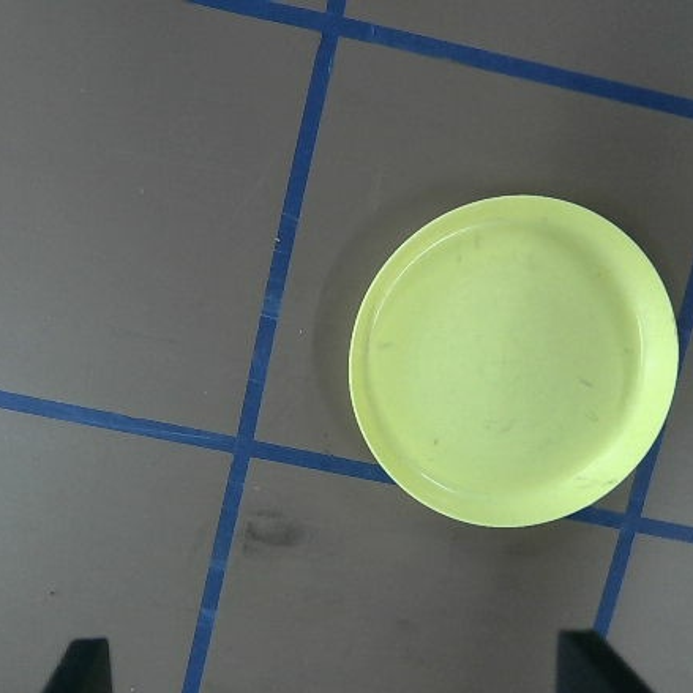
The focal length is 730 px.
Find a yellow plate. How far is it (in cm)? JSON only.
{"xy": [513, 346], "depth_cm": 41.8}
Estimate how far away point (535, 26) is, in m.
0.397
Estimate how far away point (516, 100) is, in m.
0.402
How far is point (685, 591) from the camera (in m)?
0.446
